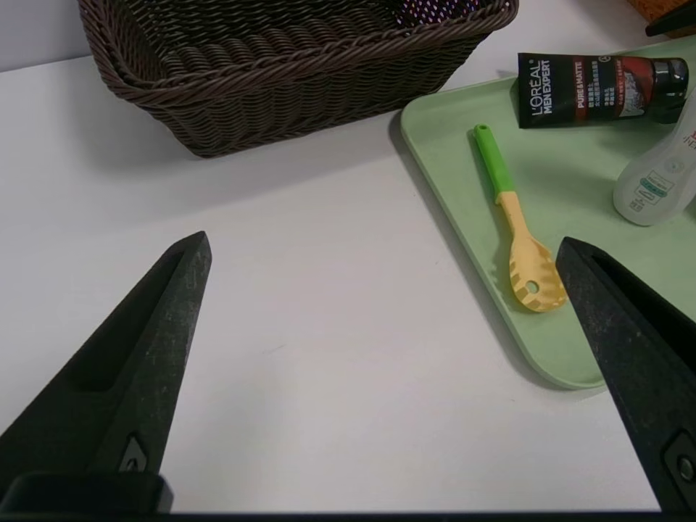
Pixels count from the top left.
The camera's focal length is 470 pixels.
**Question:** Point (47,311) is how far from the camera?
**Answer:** Measured from the camera, point (47,311) is 31.1 cm away.

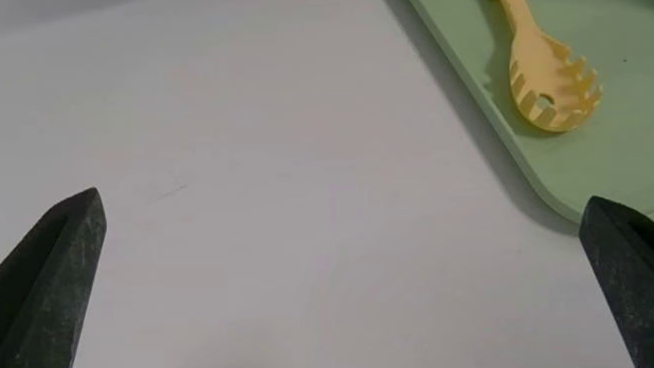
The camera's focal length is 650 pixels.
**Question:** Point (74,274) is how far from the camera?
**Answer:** Measured from the camera, point (74,274) is 10.3 cm away.

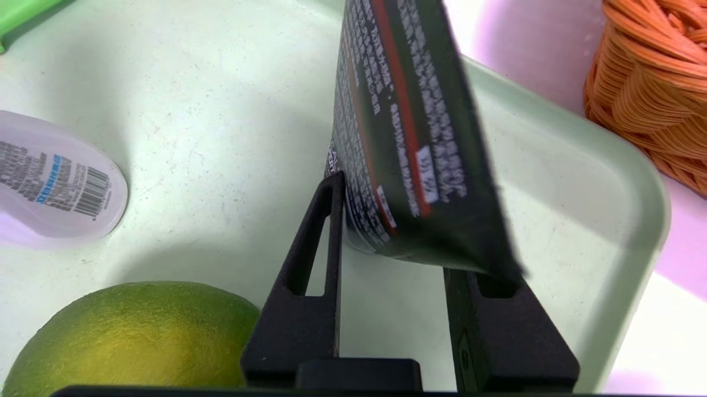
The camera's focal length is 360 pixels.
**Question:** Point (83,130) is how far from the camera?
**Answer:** Measured from the camera, point (83,130) is 17.7 cm away.

